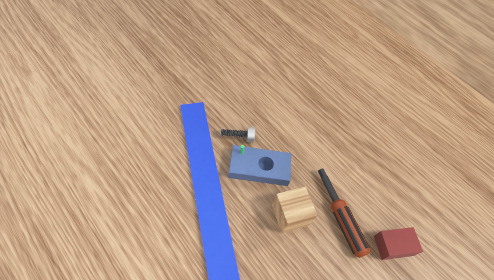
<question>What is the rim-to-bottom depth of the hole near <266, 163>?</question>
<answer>13 millimeters</answer>
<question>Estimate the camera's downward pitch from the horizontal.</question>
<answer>58 deg</answer>
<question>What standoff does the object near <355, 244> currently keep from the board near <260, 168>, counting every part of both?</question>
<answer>32 millimeters</answer>
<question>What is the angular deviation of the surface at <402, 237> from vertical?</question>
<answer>90 deg</answer>
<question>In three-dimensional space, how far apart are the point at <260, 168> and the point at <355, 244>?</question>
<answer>126 millimeters</answer>
